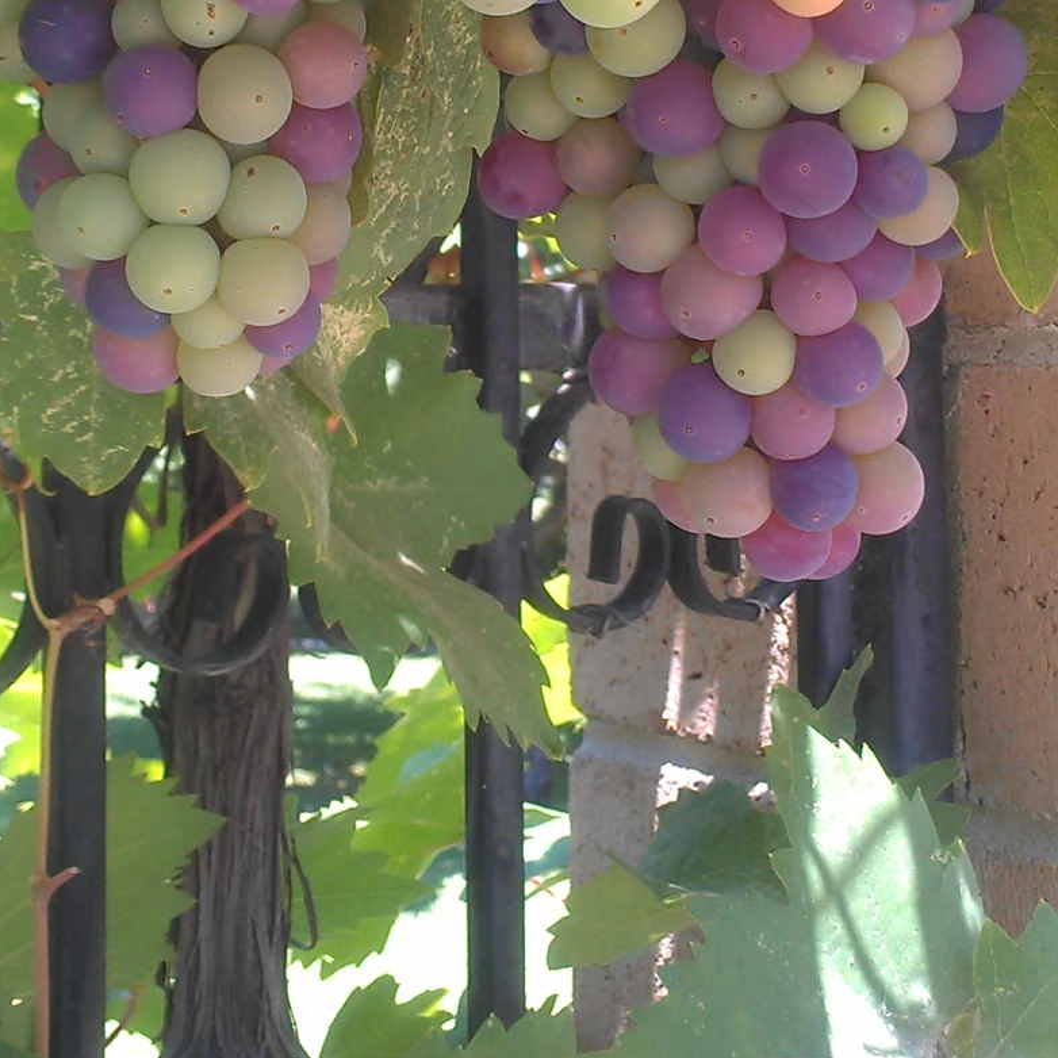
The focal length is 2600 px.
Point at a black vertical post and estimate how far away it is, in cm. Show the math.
Location: (499, 582)
Edge pixels: (470, 192), (499, 1014)
Size in pixels = sqrt((499 - 470)^2 + (1014 - 192)^2) = 823 px
True size: about 19.7 cm
Depth = focal length * true size / size in pixels = 2600 * 19.7 / 823 = 62.2 cm
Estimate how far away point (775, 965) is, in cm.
48.7
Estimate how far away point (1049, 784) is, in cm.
64.8
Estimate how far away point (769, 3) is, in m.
0.409
